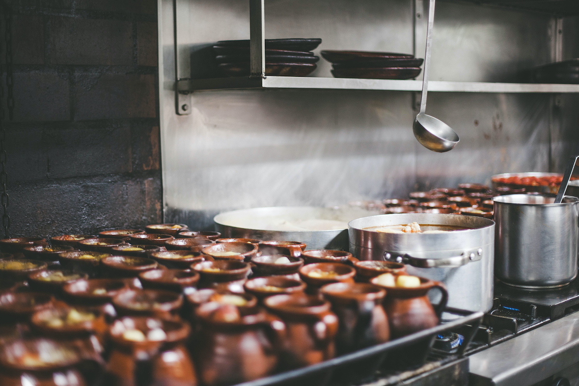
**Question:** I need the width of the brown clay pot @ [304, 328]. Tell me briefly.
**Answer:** Best guess: 0.4 ft.

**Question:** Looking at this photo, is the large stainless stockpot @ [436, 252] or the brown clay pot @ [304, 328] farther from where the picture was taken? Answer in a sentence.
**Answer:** It would be the large stainless stockpot.

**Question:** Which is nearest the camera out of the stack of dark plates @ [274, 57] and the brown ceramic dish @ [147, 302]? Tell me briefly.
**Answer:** The brown ceramic dish.

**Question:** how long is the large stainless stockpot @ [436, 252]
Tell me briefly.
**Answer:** 1.0 ft, roughly.

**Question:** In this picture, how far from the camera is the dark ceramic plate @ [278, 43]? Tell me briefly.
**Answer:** About 6.9 ft.

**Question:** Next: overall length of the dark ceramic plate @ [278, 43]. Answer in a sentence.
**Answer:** I'd put the dark ceramic plate @ [278, 43] at 0.9 ft.

